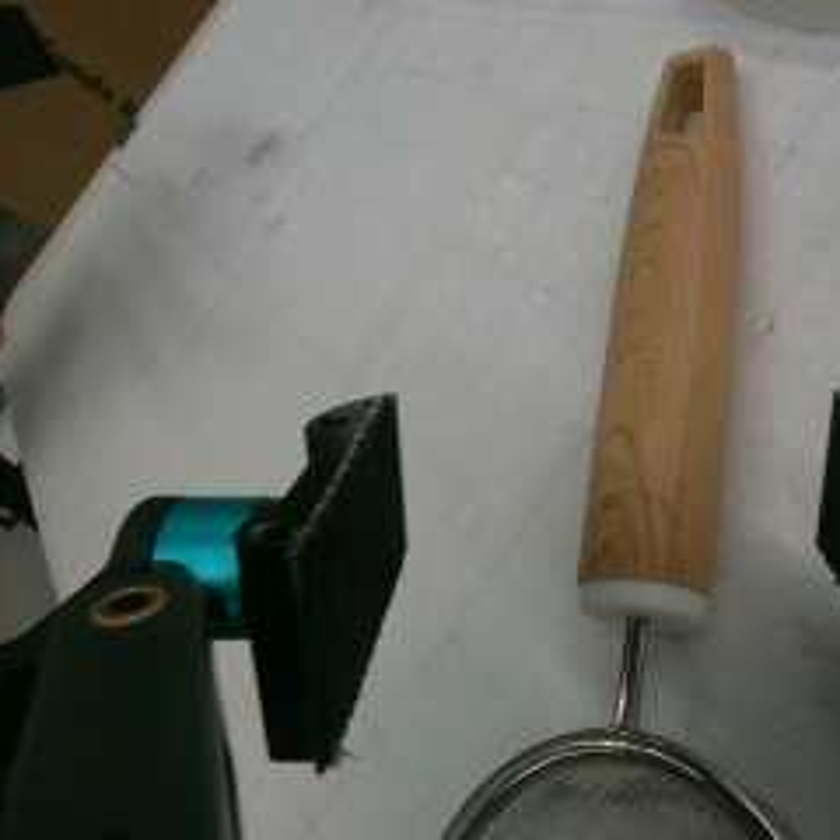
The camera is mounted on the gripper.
Euclidean distance the strainer at (603,782) to the handle at (666,376) (centimeters): 6.6
the handle at (666,376) width (centimeters): 2.1
the strainer at (603,782) depth estimate (centimeters): 11.9
